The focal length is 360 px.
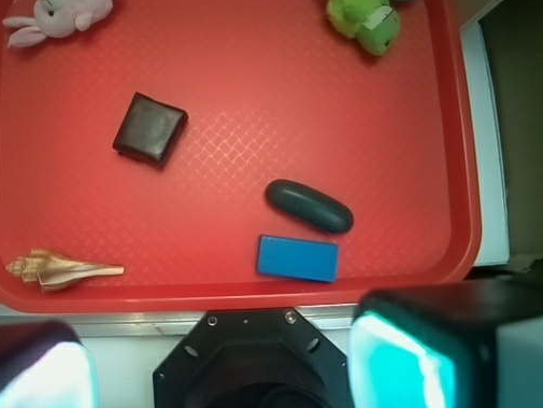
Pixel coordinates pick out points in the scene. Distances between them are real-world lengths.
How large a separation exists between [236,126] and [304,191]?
3.06 inches

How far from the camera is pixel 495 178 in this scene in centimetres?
32.3

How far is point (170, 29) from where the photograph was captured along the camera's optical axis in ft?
0.95

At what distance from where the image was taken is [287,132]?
0.978 ft

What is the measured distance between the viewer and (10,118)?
0.27m

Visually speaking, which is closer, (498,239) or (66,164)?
(66,164)

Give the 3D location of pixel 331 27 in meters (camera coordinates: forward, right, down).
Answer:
(0.311, 0.052, -0.151)

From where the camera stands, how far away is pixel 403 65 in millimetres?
318

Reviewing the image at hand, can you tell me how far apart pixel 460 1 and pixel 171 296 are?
0.34 metres

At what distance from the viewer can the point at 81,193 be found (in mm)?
271

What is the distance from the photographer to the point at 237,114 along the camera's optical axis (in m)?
0.29

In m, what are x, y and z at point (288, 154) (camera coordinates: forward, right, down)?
(0.297, 0.014, -0.041)

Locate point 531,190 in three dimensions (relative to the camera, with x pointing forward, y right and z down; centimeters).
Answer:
(29.8, 21.2, -1.2)

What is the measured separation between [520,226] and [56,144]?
0.40m

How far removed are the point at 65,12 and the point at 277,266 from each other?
0.26 meters

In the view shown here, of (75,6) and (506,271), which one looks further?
(506,271)

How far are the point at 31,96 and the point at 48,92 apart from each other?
15 millimetres

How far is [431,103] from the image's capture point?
12.55 inches

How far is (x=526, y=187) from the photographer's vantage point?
0.30 m

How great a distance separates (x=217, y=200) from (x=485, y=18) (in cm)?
28.8
